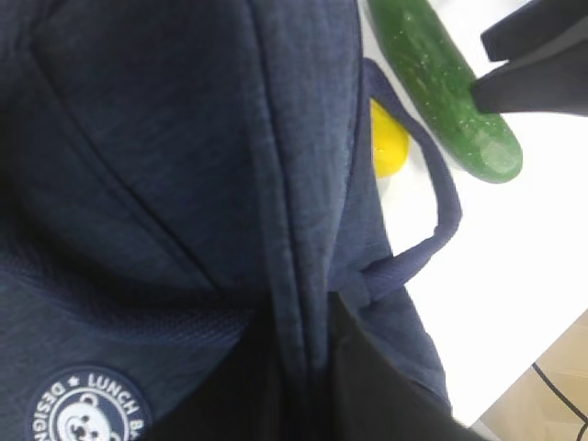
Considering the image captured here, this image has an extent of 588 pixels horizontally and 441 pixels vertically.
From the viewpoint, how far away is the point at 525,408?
3.909 ft

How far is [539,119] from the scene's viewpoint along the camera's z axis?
1.270 ft

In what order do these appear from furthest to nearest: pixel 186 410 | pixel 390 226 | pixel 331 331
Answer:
pixel 390 226 > pixel 331 331 > pixel 186 410

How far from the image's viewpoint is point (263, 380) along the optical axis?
0.252 ft

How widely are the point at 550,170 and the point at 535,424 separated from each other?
109.3 centimetres

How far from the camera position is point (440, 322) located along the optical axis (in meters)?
0.34

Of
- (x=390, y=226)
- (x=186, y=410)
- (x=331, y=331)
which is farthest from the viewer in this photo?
(x=390, y=226)

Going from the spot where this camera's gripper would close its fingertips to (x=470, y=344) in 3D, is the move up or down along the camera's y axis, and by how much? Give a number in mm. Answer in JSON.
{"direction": "down", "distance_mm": 74}

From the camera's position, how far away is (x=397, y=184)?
337 mm

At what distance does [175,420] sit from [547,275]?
386 mm

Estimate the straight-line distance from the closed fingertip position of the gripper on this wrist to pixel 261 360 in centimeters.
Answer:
3.7

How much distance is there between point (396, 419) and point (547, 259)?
1.214ft

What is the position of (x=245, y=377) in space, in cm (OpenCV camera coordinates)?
(-0.8, 3.0, 7.9)

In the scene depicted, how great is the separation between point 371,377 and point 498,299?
0.32m

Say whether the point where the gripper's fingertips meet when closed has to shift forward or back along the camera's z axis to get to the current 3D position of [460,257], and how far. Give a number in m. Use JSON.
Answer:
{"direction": "forward", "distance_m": 0.231}

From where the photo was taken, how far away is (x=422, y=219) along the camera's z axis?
342 millimetres

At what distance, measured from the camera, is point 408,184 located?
0.34 meters

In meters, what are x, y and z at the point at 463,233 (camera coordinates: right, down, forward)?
(0.132, 0.022, 0.354)

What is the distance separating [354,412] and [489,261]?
0.33 metres

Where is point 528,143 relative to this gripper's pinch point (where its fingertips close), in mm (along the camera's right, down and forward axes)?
(194, -83, 261)

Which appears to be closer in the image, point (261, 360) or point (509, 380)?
point (261, 360)

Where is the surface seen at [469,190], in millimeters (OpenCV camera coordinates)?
(138, -12, 358)

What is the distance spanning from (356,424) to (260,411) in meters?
0.01

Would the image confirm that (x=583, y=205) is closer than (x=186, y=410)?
No

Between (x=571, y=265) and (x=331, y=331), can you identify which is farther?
(x=571, y=265)

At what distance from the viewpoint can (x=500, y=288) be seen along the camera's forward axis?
1.188 feet

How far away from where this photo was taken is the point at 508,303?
36.4 centimetres
